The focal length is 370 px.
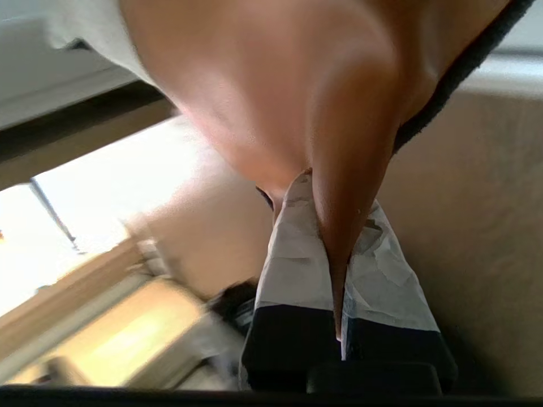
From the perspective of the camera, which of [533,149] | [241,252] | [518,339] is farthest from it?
[241,252]

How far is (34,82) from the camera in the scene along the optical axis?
1.714 feet

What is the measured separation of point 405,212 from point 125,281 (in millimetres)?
1652

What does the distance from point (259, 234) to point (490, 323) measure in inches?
20.23

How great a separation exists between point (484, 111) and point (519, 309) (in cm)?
26.4

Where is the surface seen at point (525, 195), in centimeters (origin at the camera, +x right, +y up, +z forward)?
(26.7, 0.9, 36.5)

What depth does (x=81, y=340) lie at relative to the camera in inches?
65.19

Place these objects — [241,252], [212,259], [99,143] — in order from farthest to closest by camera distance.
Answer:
1. [212,259]
2. [241,252]
3. [99,143]

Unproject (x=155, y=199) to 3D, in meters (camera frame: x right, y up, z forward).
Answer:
(-0.427, 0.014, 1.382)

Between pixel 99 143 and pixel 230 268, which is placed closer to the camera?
pixel 99 143

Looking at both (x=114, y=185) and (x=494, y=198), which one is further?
(x=114, y=185)

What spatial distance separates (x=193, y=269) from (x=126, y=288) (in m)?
0.545

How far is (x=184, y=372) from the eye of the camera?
164.6 centimetres

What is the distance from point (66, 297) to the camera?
1.676 m

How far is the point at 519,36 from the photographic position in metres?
0.244

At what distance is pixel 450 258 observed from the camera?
481 mm

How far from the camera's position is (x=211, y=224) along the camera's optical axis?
1.057 metres

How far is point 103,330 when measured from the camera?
1678 millimetres

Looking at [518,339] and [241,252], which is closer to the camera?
[518,339]

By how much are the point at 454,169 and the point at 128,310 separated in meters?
1.676

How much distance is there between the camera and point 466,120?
37.0 cm

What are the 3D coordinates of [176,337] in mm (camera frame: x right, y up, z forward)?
(-404, -575, 1590)

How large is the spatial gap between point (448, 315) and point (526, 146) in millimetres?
303
